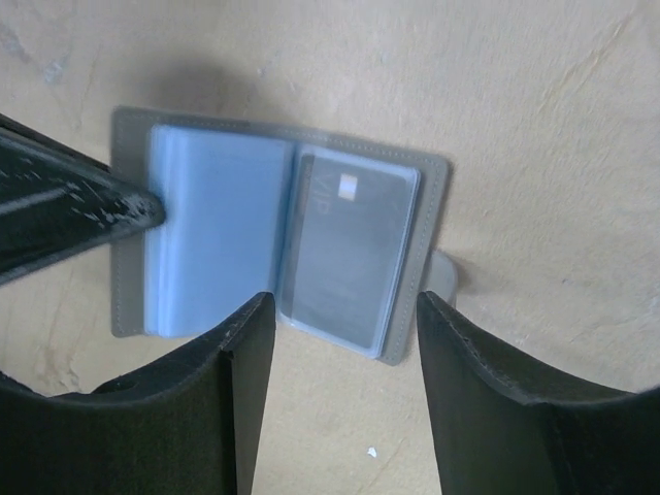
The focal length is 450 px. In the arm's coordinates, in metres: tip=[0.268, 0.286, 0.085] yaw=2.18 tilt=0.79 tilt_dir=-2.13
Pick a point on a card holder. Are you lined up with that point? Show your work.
Card holder: at (303, 206)
Where the gripper would land if lowered vertically: (397, 263)
Gap right in the image: about -0.049 m
Gap up in the image: about 0.026 m
Image right, in the arm's axes = (cos(yaw), sin(yaw)) = (cos(2.18), sin(2.18)) = (-0.572, 0.820)
Image up, in the arm's axes = (-sin(yaw), cos(yaw)) = (-0.820, -0.572)
Move = gap right * image right + gap up * image up = -0.049 * (-0.572, 0.820) + 0.026 * (-0.820, -0.572) = (0.007, -0.055) m
Goal = tip + move = (0.268, 0.286) + (0.007, -0.055) = (0.275, 0.231) m
Distance to move = sqrt(0.007^2 + (-0.055)^2) = 0.055 m
Lined up (within 0.02 m)? 0.055 >= 0.02, so no
